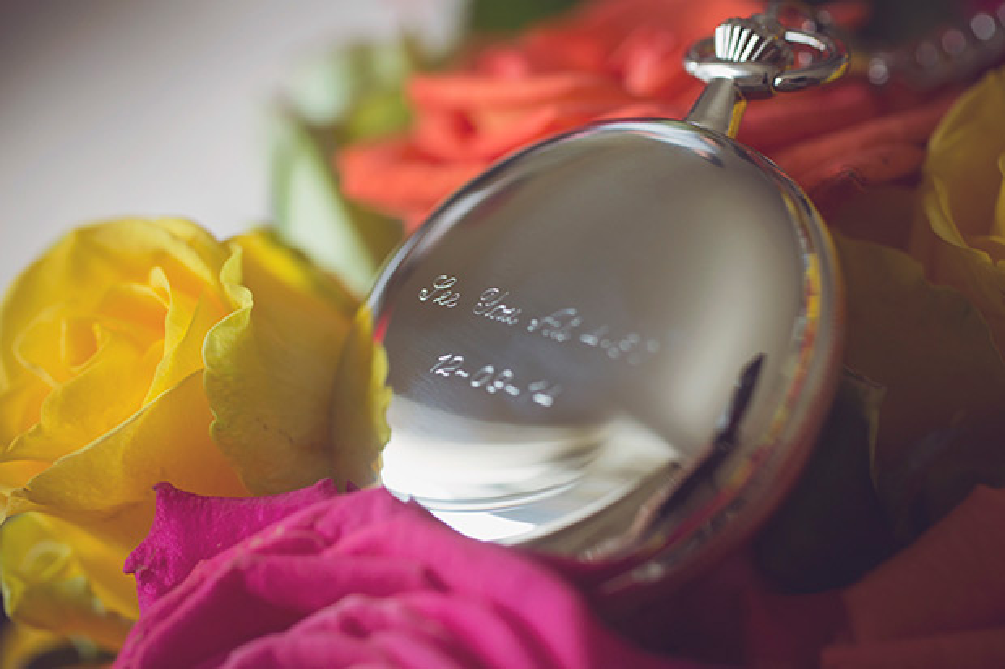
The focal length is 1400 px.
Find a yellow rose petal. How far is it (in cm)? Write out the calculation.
Location: (276, 366)
Endpoints: (276, 243), (276, 490)
Apparent size = 490 - 243 = 247 px
True size ~ 2.6 cm
Distance from the camera = focal length * true size / apparent size = 1400 * 2.6 / 247 = 14.7 cm
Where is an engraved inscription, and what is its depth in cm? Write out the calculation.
Location: (543, 324)
Endpoints: (422, 289), (657, 352)
Apparent size = sqrt((657 - 422)**2 + (352 - 289)**2) = 243 px
True size ~ 2.3 cm
Distance from the camera = focal length * true size / apparent size = 1400 * 2.3 / 243 = 13.3 cm
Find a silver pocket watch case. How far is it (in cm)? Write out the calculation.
Location: (620, 331)
Endpoints: (478, 535), (819, 34)
Apparent size = sqrt((819 - 478)**2 + (535 - 34)**2) = 606 px
True size ~ 5.7 cm
Distance from the camera = focal length * true size / apparent size = 1400 * 5.7 / 606 = 13.2 cm
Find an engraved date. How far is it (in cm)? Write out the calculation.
Location: (496, 379)
Endpoints: (433, 365), (556, 396)
Apparent size = sqrt((556 - 433)**2 + (396 - 365)**2) = 127 px
True size ~ 1.2 cm
Distance from the camera = focal length * true size / apparent size = 1400 * 1.2 / 127 = 13.2 cm
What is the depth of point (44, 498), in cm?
13.6
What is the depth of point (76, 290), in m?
0.155
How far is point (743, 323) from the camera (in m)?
0.127
